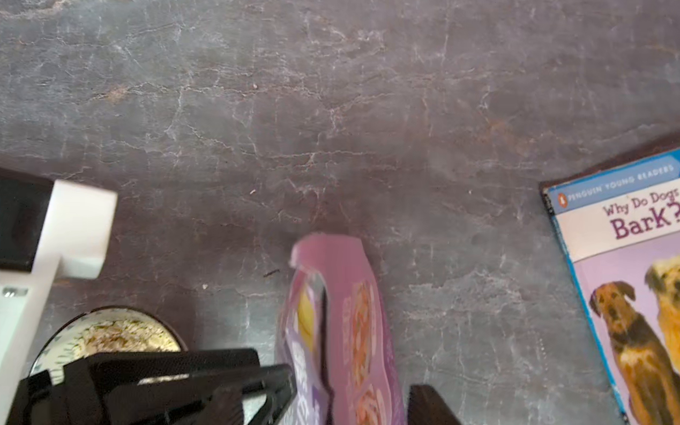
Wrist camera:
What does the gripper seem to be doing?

It seems to be handling a pink and purple packet, perhaps to pick it up or pour from it.

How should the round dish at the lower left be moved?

Keep it level and move it slowly so the food inside doesn't spill.

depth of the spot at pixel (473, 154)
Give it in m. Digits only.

0.342

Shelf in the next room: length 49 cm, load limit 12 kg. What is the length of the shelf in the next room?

The shelf is 49 cm long.

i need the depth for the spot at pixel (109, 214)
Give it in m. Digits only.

0.128

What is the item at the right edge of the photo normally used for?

It is a children's book, normally used for reading and learning.

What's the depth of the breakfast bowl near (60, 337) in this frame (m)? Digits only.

0.243

